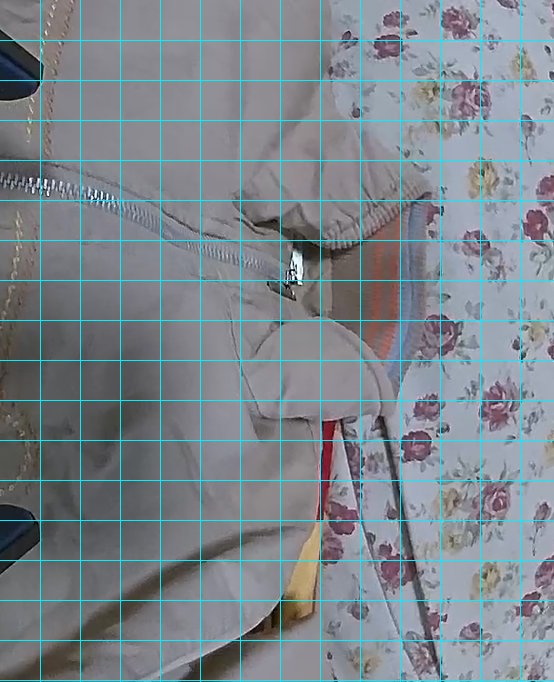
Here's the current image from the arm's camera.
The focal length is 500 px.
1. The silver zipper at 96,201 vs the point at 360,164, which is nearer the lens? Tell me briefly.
It looks like the silver zipper at 96,201 is nearer.
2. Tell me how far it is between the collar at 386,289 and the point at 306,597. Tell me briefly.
About 0.202 m, straight-line.
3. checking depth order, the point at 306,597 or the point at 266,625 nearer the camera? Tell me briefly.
Should be the point at 266,625.
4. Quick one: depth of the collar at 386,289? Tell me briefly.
Close to 0.276 m.
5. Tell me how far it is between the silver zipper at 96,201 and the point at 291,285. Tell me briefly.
Roughly 0.134 m.
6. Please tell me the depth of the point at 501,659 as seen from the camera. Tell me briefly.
The depth is 0.290 m.
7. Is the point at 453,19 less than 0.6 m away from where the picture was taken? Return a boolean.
true
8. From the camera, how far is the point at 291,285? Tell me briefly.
Estimated at 0.271 m.
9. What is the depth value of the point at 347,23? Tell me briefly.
Around 0.303 m.
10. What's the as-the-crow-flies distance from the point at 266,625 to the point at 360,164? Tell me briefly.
Looks like 0.258 m.
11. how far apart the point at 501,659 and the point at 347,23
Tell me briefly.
approx 0.478 m
